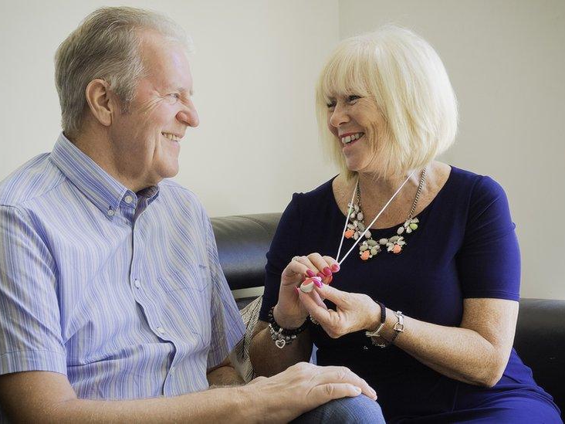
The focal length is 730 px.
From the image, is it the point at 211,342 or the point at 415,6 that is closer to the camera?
the point at 211,342

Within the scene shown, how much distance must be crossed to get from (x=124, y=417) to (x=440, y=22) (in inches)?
79.9

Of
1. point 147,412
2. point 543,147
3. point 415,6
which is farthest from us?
point 415,6

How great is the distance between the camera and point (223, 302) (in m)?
1.68

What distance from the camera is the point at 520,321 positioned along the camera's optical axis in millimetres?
1986

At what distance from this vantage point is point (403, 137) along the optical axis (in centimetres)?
165

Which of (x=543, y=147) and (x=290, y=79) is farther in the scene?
(x=290, y=79)

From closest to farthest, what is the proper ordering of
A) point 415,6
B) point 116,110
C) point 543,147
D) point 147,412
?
point 147,412 < point 116,110 < point 543,147 < point 415,6

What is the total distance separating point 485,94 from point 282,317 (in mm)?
1364

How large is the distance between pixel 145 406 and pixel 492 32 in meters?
1.87

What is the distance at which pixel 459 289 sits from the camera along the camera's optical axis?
1.60 m

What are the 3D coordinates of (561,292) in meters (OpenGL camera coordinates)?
(0.89, -0.26, -2.31)

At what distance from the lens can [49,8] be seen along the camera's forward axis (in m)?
2.34

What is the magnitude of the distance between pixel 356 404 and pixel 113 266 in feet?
1.86

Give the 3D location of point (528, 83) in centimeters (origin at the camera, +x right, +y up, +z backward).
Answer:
(81, 42, -239)

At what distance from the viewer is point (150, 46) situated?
1469mm

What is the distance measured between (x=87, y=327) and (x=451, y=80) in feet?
5.92

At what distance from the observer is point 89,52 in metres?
1.45

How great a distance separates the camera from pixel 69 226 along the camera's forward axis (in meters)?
1.35

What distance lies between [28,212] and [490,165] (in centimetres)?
175

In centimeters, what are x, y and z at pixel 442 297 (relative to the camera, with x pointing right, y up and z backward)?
(35, -19, -158)

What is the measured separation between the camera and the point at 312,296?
4.71 feet
